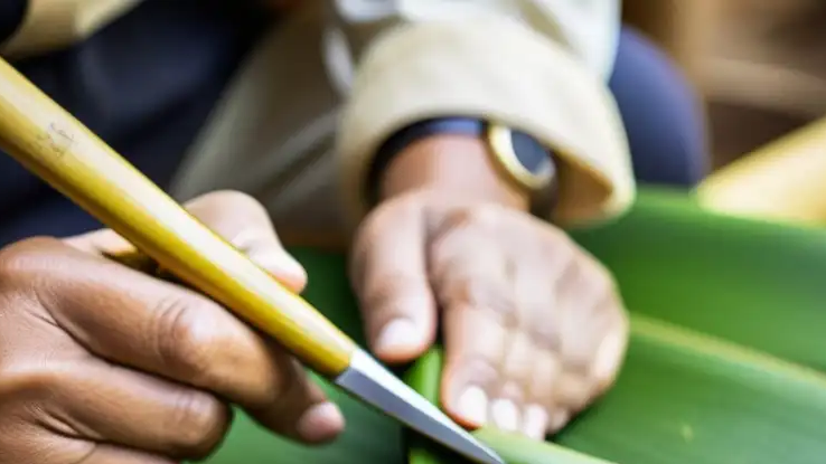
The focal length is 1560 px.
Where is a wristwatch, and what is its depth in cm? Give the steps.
Location: (501, 151)
Endpoints: (386, 140), (556, 170)
Span in the image = sqrt((556 - 386)^2 + (170 - 140)^2) = 173 px
Physical span: about 7.0 cm
Depth = focal length * physical span / span in the image = 1560 * 7.0 / 173 = 63.1 cm
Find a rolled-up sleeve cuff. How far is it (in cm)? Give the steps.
Location: (491, 93)
Endpoints: (356, 75), (626, 141)
Span in the image = sqrt((626 - 356)^2 + (141 - 75)^2) = 278 px
Physical span: about 11.5 cm
Depth = focal length * physical span / span in the image = 1560 * 11.5 / 278 = 64.5 cm
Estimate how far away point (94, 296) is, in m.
0.474
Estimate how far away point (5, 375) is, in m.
0.473
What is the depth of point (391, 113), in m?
0.623
